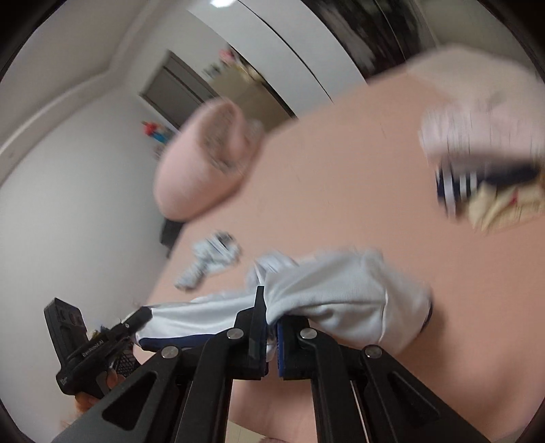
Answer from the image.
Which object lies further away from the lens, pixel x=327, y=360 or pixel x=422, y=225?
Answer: pixel x=422, y=225
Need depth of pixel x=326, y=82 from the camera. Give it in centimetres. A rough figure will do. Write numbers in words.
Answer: one hundred forty-one centimetres
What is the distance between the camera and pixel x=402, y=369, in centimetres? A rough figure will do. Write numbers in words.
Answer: five centimetres
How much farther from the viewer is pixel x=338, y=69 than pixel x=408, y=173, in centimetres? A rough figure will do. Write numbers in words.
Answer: ninety centimetres
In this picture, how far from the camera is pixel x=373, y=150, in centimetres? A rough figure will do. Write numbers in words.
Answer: fifty centimetres
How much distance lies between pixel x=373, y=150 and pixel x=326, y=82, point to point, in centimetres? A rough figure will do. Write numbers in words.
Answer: one hundred forty-one centimetres
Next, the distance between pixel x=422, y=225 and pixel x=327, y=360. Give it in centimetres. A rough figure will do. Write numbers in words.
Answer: thirty-five centimetres
